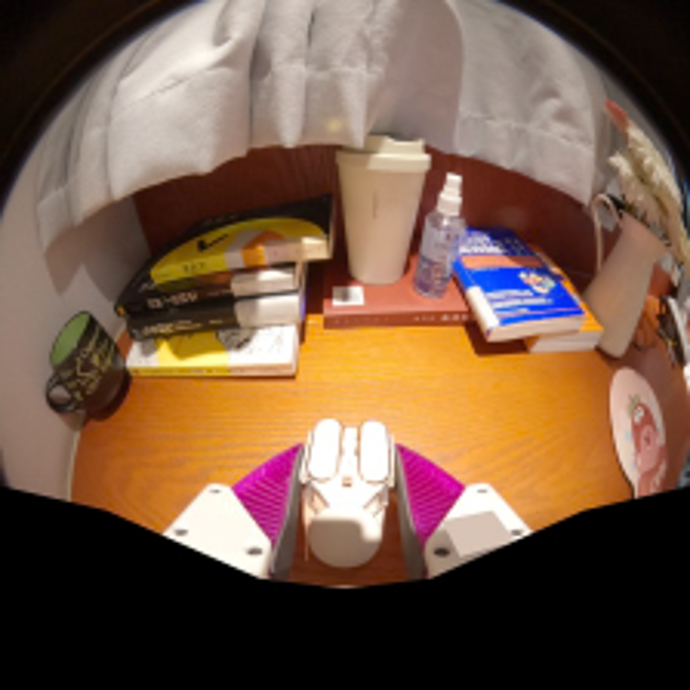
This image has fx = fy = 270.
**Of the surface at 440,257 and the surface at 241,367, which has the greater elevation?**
The surface at 440,257.

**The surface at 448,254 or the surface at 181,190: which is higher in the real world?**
The surface at 181,190.

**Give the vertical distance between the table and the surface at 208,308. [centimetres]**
5.4 cm.

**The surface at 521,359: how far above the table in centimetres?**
0.0 cm.

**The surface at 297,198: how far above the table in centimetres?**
9.5 cm.

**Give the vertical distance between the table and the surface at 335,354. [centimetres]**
0.0 cm.

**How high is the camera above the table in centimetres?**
20.5 cm.

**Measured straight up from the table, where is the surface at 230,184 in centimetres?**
13.0 cm.

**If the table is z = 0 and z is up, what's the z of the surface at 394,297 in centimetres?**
2.5 cm.

